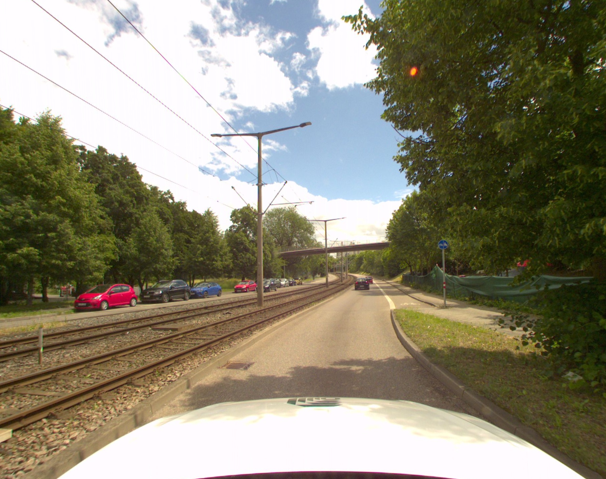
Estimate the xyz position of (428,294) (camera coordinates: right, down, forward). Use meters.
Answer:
(9.09, 3.98, 23.14)

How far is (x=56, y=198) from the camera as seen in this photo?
20.1m

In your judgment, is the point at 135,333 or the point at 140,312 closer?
the point at 135,333

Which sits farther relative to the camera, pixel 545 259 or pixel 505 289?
pixel 505 289

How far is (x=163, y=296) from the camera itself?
900 inches

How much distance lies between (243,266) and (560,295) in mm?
43667

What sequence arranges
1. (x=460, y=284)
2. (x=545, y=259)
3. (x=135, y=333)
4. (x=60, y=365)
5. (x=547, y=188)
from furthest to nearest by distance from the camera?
(x=460, y=284), (x=135, y=333), (x=60, y=365), (x=545, y=259), (x=547, y=188)

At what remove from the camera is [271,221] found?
265 feet

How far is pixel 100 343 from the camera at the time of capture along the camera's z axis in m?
8.13

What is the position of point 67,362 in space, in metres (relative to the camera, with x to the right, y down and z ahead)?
(-4.86, 2.50, 6.54)

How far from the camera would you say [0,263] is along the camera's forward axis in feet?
55.0

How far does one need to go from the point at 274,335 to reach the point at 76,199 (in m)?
16.2

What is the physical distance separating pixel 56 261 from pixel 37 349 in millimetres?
11955

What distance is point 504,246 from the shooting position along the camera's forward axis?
445 cm

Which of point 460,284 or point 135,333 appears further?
point 460,284

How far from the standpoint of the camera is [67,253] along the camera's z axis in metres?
18.1

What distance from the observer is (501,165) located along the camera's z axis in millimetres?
4275

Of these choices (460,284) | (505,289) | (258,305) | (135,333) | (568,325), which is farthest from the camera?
(258,305)

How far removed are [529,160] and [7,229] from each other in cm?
2162

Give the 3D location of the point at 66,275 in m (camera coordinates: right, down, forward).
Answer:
(-14.04, 2.19, 19.39)

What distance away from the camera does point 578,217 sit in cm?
382

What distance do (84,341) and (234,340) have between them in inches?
164

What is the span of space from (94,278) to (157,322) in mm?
12141
